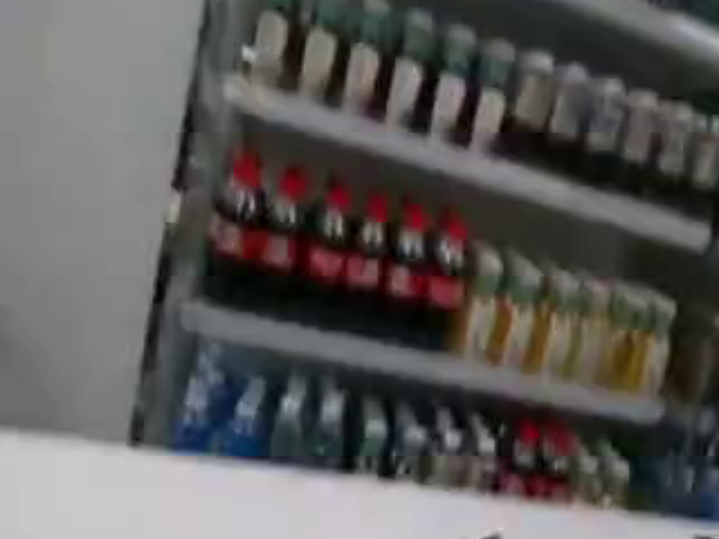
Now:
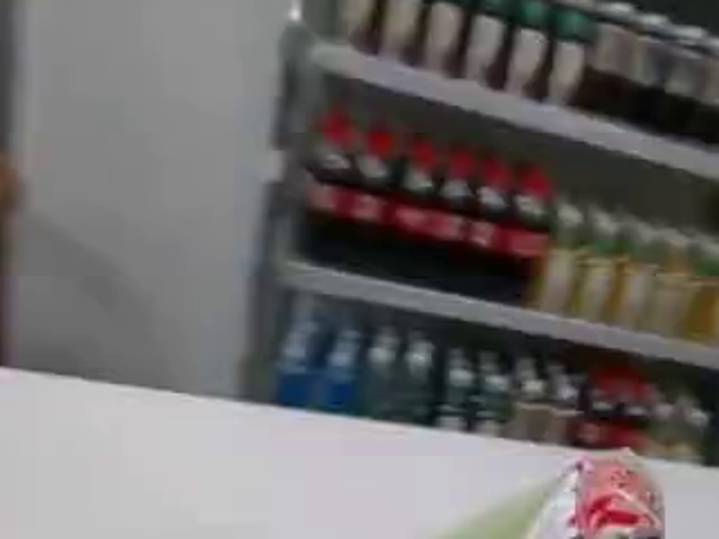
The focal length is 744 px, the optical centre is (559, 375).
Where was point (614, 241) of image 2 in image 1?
[536, 291]
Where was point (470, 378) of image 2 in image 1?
[386, 430]
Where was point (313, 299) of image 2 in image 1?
[219, 348]
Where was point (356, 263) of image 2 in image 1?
[265, 309]
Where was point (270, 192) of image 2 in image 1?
[170, 234]
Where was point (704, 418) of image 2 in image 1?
[626, 471]
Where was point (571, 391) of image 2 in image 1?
[491, 444]
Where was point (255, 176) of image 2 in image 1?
[160, 217]
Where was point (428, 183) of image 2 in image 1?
[344, 228]
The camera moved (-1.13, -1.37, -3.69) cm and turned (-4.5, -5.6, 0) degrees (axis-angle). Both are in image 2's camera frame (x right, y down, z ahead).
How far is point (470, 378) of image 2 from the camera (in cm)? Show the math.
In image 1: (386, 430)
Lens distortion: small
With the camera's turn undone = (386, 430) rotated by (4.5, 5.6, 0) degrees = (462, 371)
Parallax in x = 462 - 470 = -8 px, too small to triangulate
Depth ≈ 142.7 cm
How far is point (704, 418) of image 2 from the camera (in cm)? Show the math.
In image 1: (626, 471)
Lens distortion: small
With the camera's turn undone = (626, 471) rotated by (4.5, 5.6, 0) degrees = (699, 413)
Parallax in x = 699 - 704 = -5 px, too small to triangulate
Depth ≈ 155.0 cm
